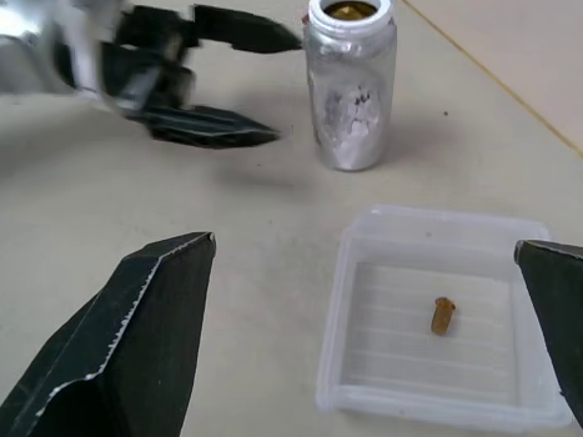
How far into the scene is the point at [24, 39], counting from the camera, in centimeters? 27.4
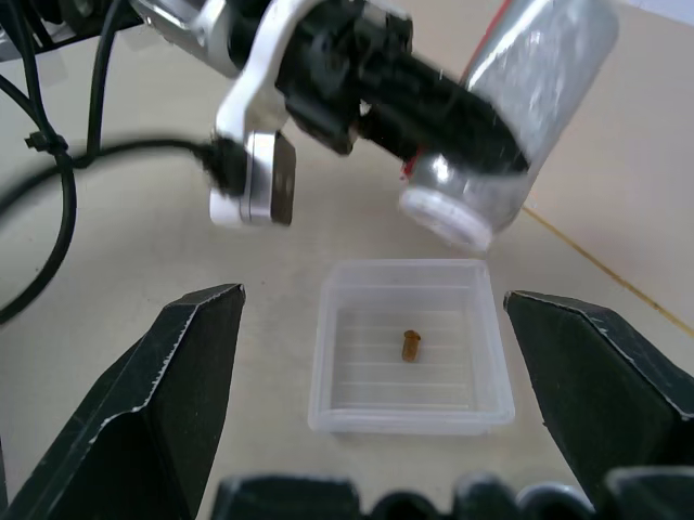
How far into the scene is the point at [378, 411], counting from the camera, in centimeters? 23.4
